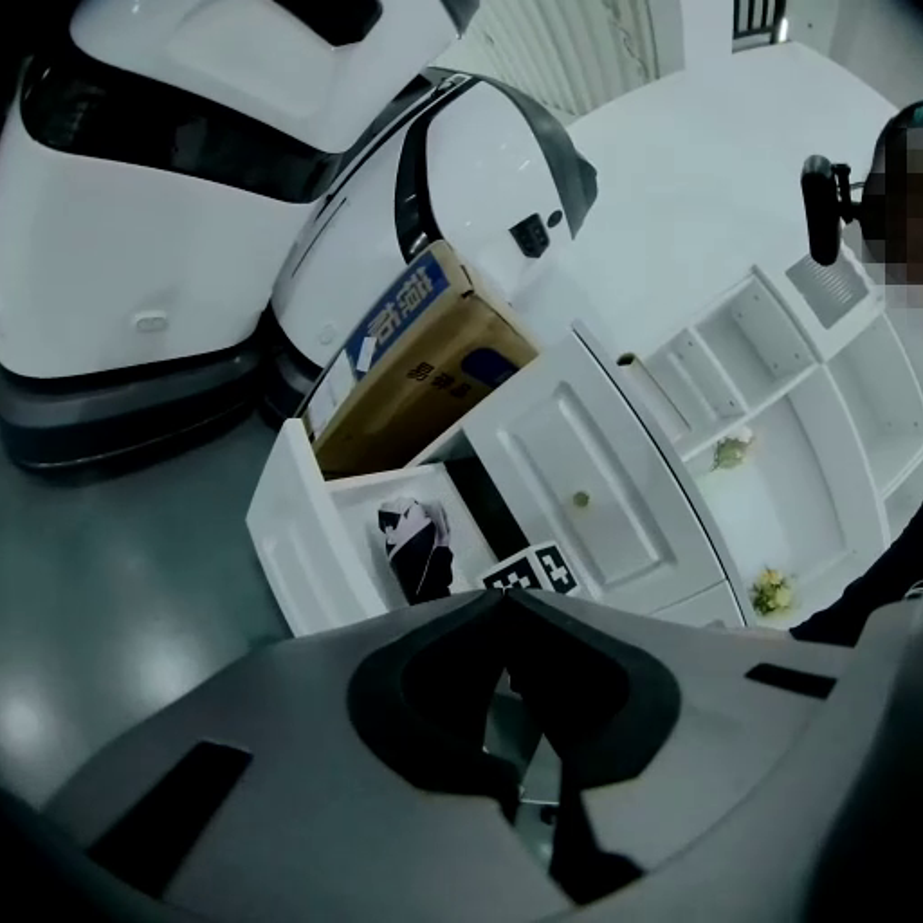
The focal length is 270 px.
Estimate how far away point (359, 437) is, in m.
0.561
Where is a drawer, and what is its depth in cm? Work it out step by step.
Pixel: (583, 478)
Opposite edges: (528, 536), (659, 449)
Apparent size = √((659 - 528)² + (536 - 449)²) = 157 px
True size ≈ 22.1 cm
Depth = focal length · true size / apparent size = 270 · 22.1 / 157 = 38.0 cm
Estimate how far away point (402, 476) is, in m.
0.447
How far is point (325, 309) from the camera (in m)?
0.540
